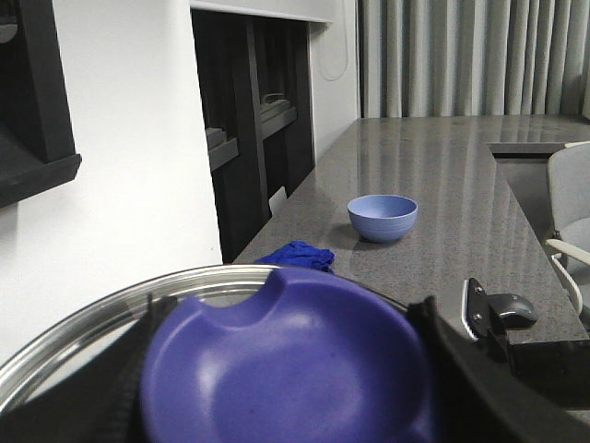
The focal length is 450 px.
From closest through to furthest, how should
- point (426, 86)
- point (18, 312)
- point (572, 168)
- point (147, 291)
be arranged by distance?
point (147, 291) < point (18, 312) < point (572, 168) < point (426, 86)

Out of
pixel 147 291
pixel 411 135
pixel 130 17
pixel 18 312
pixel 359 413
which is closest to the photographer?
pixel 359 413

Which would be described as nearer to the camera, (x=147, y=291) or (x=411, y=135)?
(x=147, y=291)

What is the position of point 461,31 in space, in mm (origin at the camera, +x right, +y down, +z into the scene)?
(848, -873, 2342)

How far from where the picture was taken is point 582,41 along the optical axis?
221.6 cm

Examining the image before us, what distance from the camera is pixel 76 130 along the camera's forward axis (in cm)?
49.4

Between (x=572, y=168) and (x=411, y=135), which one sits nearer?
(x=572, y=168)

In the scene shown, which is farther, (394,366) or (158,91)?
(158,91)

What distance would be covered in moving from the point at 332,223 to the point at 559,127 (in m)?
1.462

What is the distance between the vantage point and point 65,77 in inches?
18.68

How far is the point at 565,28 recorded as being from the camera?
2203 millimetres

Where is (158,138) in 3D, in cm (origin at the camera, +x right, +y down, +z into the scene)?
(-19.5, -9.1, 64.7)

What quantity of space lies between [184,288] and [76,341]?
0.047 metres

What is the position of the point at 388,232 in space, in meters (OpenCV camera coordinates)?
(0.189, 0.059, 0.922)

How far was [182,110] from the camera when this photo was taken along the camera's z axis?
2.327ft

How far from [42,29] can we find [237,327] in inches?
14.06

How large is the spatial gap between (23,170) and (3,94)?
6.1 cm

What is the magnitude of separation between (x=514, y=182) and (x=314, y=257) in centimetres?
130.8

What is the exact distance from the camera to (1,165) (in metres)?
0.351

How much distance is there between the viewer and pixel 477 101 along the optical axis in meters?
2.426

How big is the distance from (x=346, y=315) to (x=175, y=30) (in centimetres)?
66.6

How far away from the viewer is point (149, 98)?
62.4 centimetres

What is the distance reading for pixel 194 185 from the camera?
758mm
